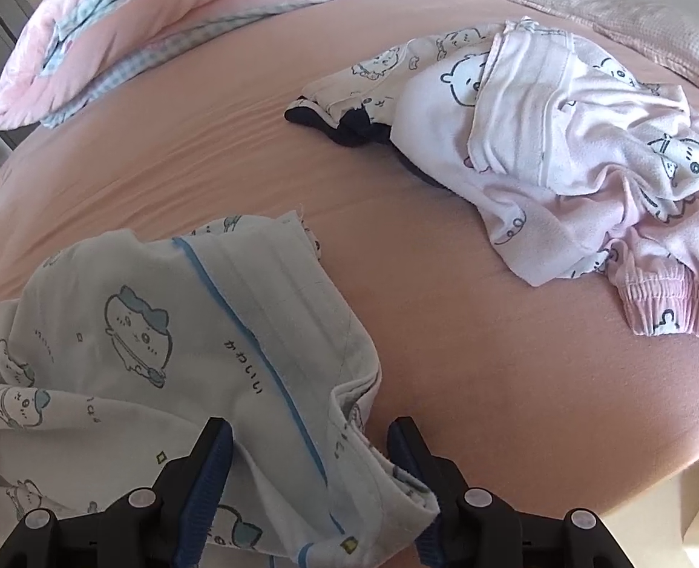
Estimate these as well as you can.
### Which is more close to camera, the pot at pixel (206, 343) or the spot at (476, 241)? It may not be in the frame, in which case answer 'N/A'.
N/A

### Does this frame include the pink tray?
nope

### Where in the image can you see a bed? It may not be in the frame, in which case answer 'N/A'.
(494, 361)

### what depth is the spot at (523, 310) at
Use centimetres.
I'd say 12.8 centimeters.

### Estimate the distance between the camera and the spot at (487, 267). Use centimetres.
That's 14.2 centimeters.

